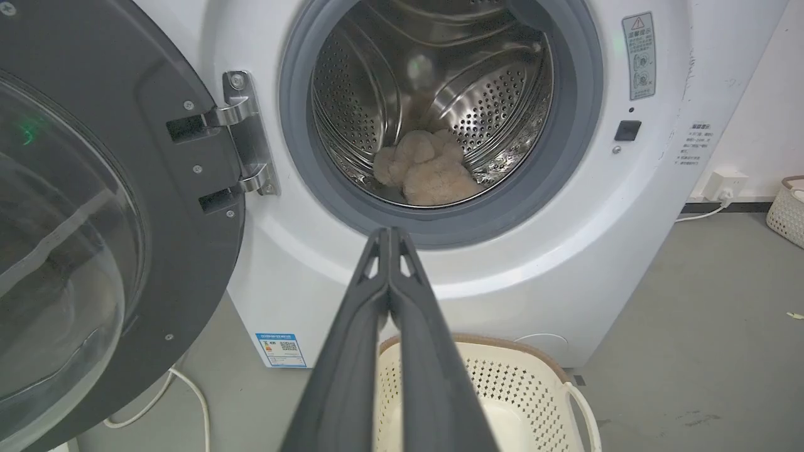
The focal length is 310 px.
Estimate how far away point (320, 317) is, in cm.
49.1
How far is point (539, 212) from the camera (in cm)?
39.2
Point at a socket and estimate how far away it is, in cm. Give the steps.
Pixel: (730, 179)
Edges: (716, 201), (733, 169)
Apparent span = sqrt((733 - 716)^2 + (201 - 169)^2) = 36 px
Actual span: about 10.8 cm
Depth = focal length * actual span / apparent span = 310 * 10.8 / 36 = 93.0 cm
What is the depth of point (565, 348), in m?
0.529
